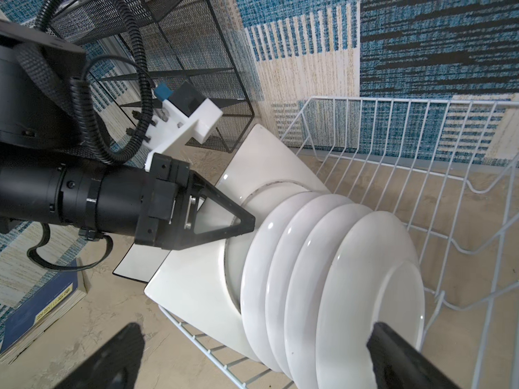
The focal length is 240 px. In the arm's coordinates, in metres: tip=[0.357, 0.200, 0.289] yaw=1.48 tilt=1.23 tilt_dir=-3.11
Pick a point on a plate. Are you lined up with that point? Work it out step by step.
Plate: at (319, 248)
Spot straight below the gripper: (308, 388)
Offset right in the image ≈ 0.031 m
Offset up in the image ≈ 0.085 m
Image right, in the arm's axes = (cos(yaw), sin(yaw)) = (cos(1.48), sin(1.48)) = (0.091, 0.996)
Image up, in the arm's axes = (-sin(yaw), cos(yaw)) = (-0.996, 0.091)
Move = offset right · image right + offset up · image up = 0.031 · (0.091, 0.996) + 0.085 · (-0.996, 0.091) = (-0.082, 0.039) m
New position = tip + move = (0.357, 0.200) + (-0.082, 0.039) = (0.275, 0.239) m
Length of the move = √((-0.082)² + 0.039²) = 0.091 m
Lined up (within 0.02 m)? 0.091 ≥ 0.02, so no
